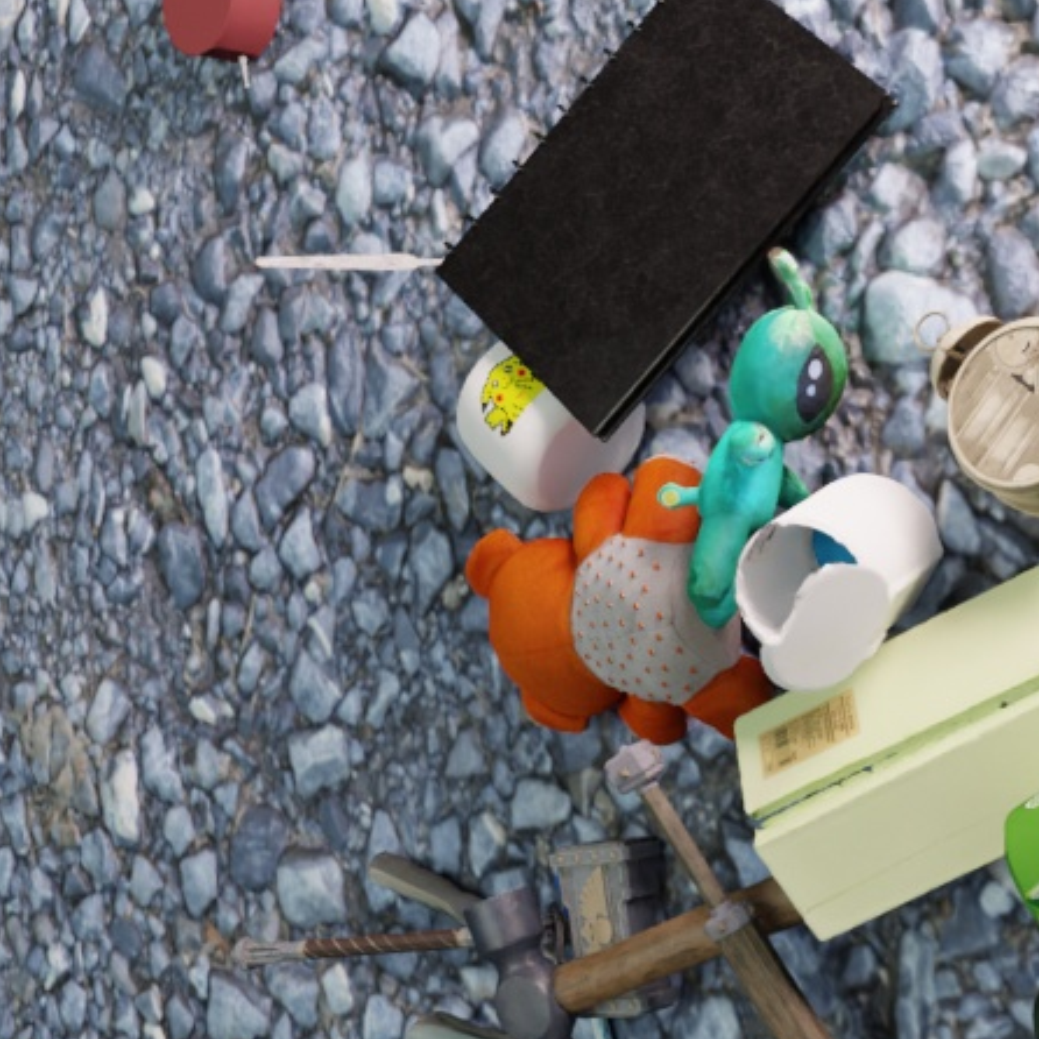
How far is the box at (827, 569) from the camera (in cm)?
103.9
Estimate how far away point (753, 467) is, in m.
1.051
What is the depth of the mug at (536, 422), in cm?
120.9
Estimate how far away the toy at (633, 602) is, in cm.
118.5
